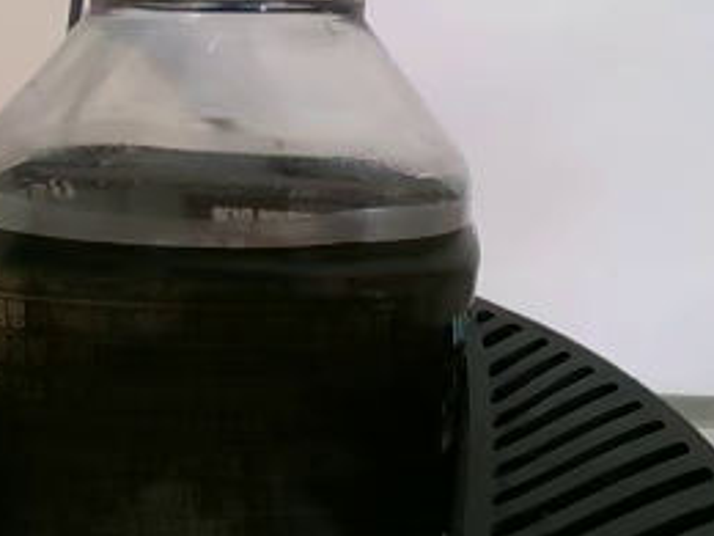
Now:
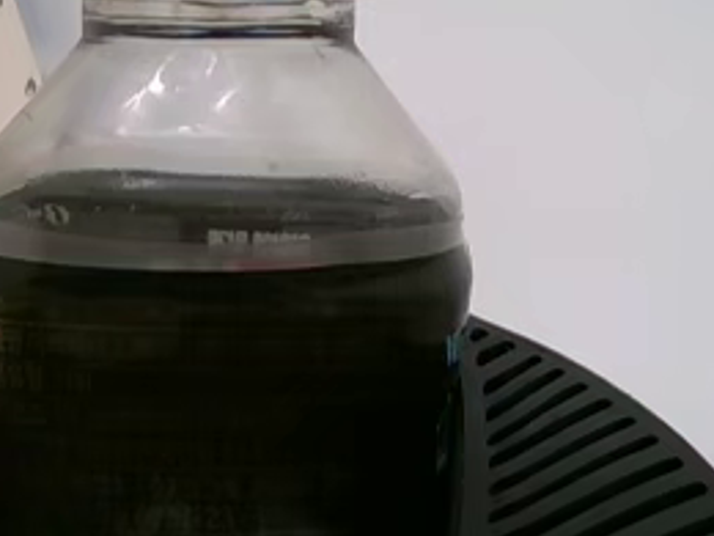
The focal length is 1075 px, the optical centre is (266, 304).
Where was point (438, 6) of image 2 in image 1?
out of view
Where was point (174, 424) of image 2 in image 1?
moved
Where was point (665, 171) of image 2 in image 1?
out of view
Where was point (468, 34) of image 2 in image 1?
out of view
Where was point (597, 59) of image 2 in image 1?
out of view
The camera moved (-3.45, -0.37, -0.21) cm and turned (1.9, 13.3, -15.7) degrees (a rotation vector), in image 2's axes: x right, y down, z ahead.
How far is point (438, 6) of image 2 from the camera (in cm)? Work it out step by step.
Match in image 1: out of view, so can't triangulate
Depth by eye ~ 70.7 cm
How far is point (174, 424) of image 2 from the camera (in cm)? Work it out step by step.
Match in image 1: it moved, so can't triangulate
Depth by eye ~ 10.1 cm
